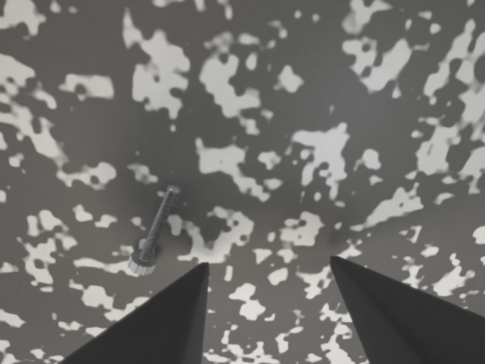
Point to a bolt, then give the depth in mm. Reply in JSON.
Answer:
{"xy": [145, 257], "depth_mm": 94}

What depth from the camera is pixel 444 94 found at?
3.40 inches

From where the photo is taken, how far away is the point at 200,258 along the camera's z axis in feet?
0.339

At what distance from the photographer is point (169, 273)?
10.5cm

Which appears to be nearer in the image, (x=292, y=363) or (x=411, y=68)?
(x=411, y=68)

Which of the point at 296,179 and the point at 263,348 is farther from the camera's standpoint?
the point at 263,348

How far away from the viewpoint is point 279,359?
4.96 inches

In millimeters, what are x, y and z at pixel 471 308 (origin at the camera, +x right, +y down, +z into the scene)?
(103, 57, 122)

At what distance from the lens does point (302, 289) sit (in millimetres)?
112

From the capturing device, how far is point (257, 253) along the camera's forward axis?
104mm

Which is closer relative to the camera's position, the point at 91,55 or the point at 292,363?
the point at 91,55

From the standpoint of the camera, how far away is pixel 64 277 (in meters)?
0.103

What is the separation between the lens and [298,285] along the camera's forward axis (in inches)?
4.37

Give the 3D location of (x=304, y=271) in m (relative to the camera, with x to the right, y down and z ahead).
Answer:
(0.025, 0.036, 0.108)

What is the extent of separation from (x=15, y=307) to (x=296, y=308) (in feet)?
0.370

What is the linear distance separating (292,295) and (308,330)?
2.2 cm

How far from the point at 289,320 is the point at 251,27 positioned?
0.372ft

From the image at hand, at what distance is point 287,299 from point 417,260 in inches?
2.18
